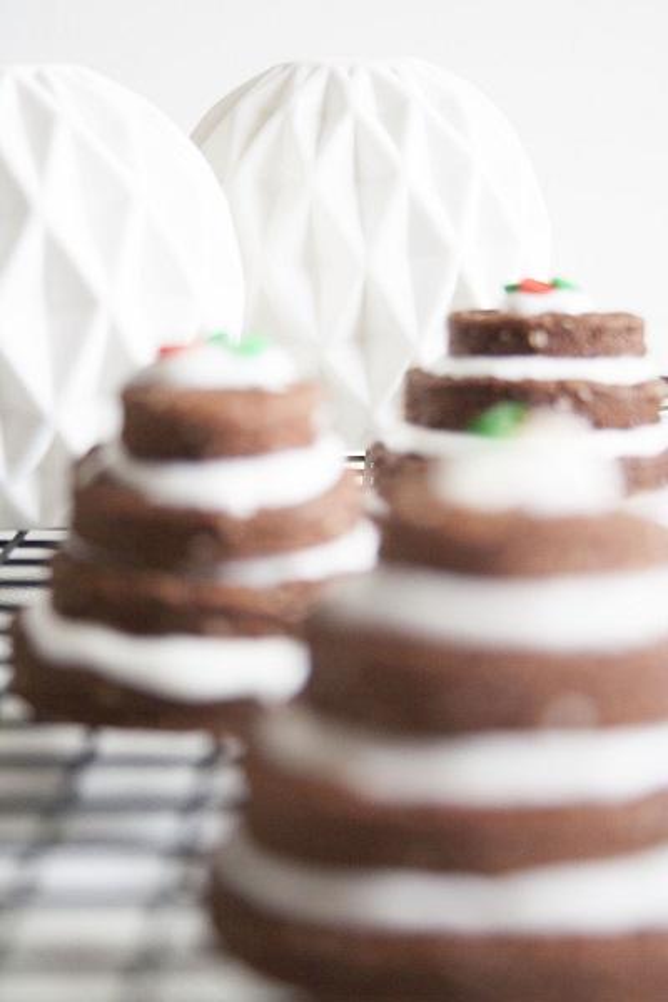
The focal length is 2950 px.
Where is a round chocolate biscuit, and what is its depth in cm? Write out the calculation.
Location: (206, 528)
Opposite edges: (72, 525), (356, 521)
Span in pixels = sqrt((356 - 72)**2 + (525 - 521)**2) = 284 px
Physical span ~ 4.9 cm
Distance = focal length * physical span / span in pixels = 2950 * 4.9 / 284 = 50.9 cm
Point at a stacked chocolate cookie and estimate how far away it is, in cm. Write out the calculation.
Location: (196, 546)
Opposite edges: (102, 720), (293, 366)
Span in pixels = sqrt((293 - 102)**2 + (720 - 366)**2) = 402 px
Physical span ~ 6.9 cm
Distance = focal length * physical span / span in pixels = 2950 * 6.9 / 402 = 50.6 cm
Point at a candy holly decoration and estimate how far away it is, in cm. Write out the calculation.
Location: (538, 286)
Opposite edges: (505, 288), (576, 286)
Span in pixels = sqrt((576 - 505)**2 + (288 - 286)**2) = 71 px
Physical span ~ 1.5 cm
Distance = focal length * physical span / span in pixels = 2950 * 1.5 / 71 = 62.3 cm
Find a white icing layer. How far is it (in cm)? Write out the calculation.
Location: (171, 658)
Opposite edges: (27, 635), (304, 678)
Span in pixels = sqrt((304 - 27)**2 + (678 - 635)**2) = 280 px
Physical span ~ 4.8 cm
Distance = focal length * physical span / span in pixels = 2950 * 4.8 / 280 = 50.6 cm
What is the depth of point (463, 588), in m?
0.407
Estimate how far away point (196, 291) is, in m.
0.639
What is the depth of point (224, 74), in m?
0.960
